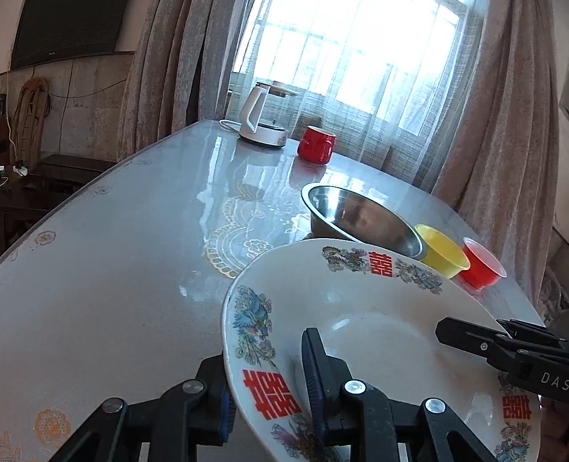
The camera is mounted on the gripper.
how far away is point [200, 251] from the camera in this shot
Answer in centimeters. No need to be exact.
around 26 centimeters
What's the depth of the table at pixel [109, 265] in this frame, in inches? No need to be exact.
around 8 inches
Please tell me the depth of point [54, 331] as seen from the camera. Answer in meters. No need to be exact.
around 0.13 meters
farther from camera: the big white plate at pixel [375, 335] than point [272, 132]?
no
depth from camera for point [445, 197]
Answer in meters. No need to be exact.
around 1.07 meters
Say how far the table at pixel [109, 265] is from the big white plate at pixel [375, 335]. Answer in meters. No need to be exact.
around 0.23 meters
